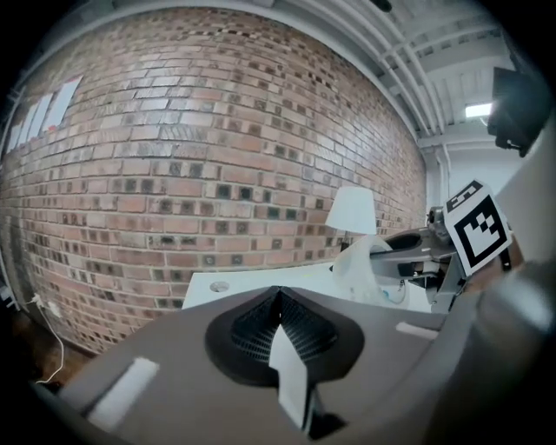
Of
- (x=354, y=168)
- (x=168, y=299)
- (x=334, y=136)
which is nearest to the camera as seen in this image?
(x=168, y=299)

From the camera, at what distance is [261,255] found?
0.489 meters

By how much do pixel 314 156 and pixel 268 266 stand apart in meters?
0.508

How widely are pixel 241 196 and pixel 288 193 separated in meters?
0.183

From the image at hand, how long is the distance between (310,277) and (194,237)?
1.433ft

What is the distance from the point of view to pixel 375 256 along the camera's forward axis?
0.491ft

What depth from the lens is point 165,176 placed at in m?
0.325

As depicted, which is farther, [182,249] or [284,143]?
[284,143]

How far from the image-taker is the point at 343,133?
0.581 m

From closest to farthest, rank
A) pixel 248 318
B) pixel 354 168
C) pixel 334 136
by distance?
pixel 248 318 → pixel 334 136 → pixel 354 168

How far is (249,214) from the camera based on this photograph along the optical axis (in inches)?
17.74

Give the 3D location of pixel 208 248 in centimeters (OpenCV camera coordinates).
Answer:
(-23.2, 8.4, 40.8)

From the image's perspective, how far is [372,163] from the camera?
2.331 feet

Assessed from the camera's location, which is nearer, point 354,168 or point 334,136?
point 334,136

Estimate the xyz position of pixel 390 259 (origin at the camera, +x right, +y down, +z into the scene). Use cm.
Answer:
(13.8, 4.4, 12.7)

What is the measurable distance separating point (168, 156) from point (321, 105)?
71.1 centimetres

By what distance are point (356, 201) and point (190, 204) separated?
569 mm

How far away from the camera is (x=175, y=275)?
36.8 cm

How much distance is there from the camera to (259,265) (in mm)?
489

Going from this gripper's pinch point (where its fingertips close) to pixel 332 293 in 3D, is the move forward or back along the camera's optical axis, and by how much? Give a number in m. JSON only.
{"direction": "forward", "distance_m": 0.264}

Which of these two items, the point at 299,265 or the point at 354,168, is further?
the point at 354,168

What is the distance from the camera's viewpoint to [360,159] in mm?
657

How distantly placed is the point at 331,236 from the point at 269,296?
600 mm

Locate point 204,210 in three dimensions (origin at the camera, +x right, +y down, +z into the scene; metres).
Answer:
(-0.233, -0.040, 0.390)

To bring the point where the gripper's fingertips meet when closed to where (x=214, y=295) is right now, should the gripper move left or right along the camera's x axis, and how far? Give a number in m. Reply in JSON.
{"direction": "left", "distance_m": 0.175}

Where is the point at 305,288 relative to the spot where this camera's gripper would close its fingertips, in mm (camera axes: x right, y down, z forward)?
(85, 160, 289)

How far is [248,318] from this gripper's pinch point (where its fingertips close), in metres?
0.053
